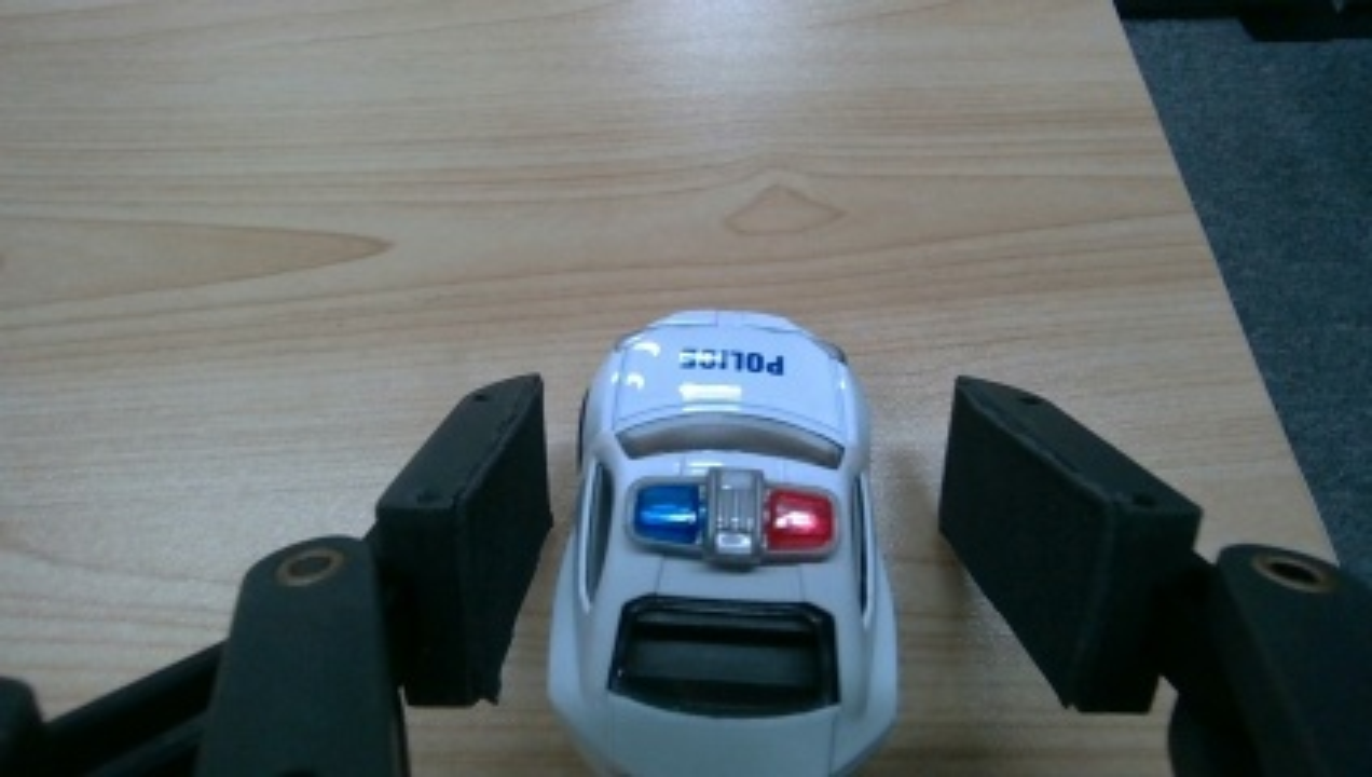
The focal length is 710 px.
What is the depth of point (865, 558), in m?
0.08
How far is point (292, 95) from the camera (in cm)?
14.5
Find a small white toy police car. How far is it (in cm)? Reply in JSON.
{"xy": [723, 655], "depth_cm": 7.4}
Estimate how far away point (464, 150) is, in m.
0.14
